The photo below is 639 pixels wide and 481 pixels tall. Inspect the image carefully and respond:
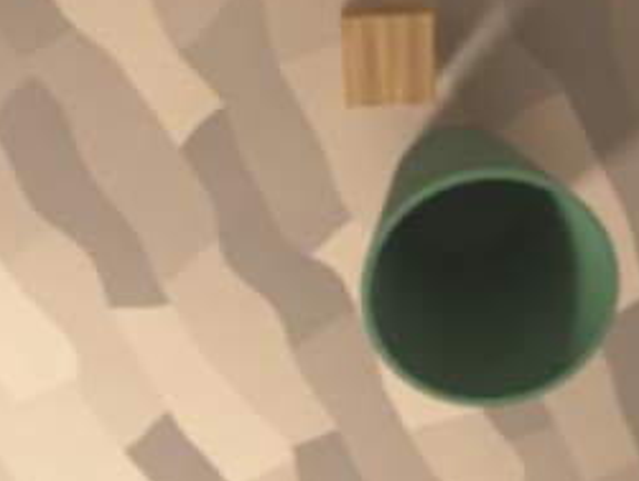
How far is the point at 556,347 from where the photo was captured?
33.2 centimetres

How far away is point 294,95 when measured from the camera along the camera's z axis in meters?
0.404

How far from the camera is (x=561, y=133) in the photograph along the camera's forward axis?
1.325ft

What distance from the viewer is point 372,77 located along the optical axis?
365 millimetres

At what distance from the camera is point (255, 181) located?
0.418 m

